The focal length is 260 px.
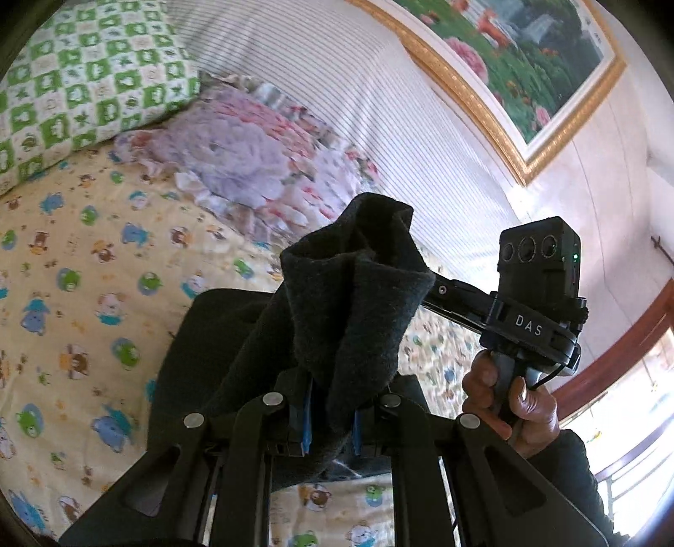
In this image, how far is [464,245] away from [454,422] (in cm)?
71.7

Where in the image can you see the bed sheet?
(84, 295)

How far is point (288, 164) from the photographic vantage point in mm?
369

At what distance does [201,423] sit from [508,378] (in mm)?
191

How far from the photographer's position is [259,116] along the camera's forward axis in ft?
1.209

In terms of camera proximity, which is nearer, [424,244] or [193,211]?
[193,211]

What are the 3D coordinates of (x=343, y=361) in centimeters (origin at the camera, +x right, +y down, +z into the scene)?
(0.4, 2.6, 8.4)

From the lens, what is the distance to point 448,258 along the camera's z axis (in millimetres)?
689

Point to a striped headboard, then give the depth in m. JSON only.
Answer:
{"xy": [358, 105], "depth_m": 0.425}

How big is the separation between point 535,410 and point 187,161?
479 millimetres

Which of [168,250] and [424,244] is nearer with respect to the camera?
[168,250]

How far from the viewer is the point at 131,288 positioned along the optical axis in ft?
0.635

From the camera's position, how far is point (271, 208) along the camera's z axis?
361mm

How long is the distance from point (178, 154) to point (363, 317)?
1.214 ft

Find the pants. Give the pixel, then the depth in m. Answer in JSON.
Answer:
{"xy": [346, 303], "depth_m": 0.086}

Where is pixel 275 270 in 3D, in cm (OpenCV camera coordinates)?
(-7.2, -1.6, 33.1)

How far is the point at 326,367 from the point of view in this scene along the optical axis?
0.299 ft

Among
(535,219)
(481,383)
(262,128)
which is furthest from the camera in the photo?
(535,219)

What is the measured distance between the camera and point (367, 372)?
82 millimetres

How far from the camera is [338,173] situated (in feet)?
1.446
